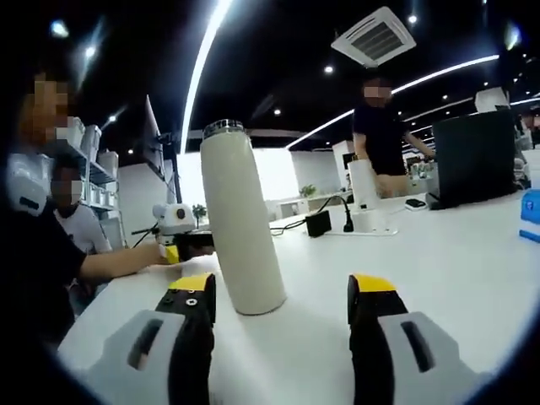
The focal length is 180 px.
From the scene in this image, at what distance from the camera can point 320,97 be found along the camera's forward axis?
3480 mm

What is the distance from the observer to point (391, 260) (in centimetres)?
20.9

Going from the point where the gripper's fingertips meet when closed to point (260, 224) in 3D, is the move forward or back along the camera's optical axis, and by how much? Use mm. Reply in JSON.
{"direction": "forward", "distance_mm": 44}

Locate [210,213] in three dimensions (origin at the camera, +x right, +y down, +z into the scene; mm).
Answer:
(-72, 18, 174)

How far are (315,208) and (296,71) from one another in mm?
2938

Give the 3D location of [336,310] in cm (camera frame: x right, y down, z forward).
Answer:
(5.5, 11.2, 14.2)

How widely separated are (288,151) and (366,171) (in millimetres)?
5693

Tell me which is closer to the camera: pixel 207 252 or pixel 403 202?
pixel 207 252

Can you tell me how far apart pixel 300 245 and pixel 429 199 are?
1.466 feet

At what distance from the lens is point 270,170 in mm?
5784

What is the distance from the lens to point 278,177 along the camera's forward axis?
5.864m

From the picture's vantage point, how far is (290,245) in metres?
0.431

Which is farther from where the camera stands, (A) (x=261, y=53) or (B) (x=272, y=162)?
(B) (x=272, y=162)

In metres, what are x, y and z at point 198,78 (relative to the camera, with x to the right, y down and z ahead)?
(-1.069, -1.554, 1.778)

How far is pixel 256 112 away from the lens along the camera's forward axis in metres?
3.781

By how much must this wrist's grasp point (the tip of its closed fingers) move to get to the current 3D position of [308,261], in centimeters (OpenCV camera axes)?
(3.9, 6.1, 16.9)

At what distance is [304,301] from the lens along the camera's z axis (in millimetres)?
172

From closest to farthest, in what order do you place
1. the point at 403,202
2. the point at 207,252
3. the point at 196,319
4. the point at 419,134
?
the point at 196,319
the point at 207,252
the point at 403,202
the point at 419,134

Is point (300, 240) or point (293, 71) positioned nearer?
point (300, 240)

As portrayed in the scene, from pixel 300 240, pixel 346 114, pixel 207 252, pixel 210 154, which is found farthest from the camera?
pixel 346 114

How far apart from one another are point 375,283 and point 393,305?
0.078 feet

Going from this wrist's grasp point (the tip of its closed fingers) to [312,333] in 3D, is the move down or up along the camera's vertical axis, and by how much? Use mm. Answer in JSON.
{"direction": "down", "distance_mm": 61}

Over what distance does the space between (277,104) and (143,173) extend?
3.801 meters

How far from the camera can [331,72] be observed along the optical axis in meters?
2.580

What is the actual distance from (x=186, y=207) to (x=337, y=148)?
6749mm

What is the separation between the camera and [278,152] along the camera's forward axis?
603.6cm

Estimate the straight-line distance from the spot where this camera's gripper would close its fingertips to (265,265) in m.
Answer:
0.049
